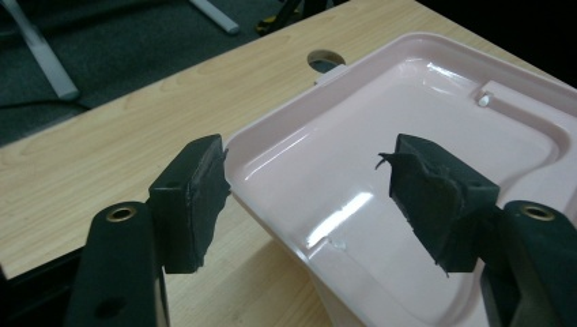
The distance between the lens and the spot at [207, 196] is 86 mm.
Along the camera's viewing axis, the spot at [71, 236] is 224 mm out.
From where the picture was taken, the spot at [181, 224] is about 74 mm away.
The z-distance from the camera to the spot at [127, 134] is 282 mm.
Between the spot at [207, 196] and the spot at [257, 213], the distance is 72 mm.
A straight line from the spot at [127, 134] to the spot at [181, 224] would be 248 mm long.
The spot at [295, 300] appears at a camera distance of 215 mm.
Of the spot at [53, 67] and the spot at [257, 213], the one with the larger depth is the spot at [53, 67].
